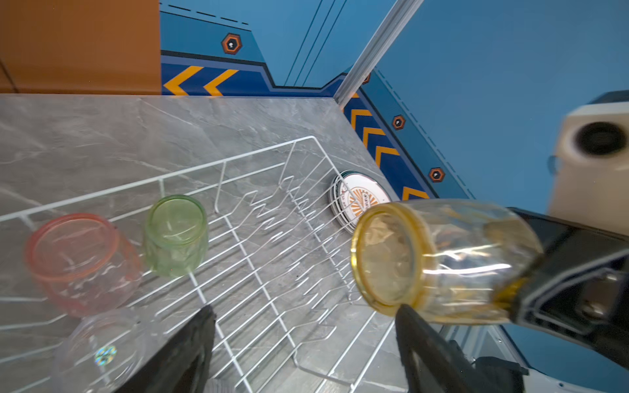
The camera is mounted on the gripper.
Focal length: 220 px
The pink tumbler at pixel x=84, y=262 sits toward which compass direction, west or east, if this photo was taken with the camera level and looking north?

West

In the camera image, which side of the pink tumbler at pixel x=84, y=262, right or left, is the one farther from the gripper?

Left

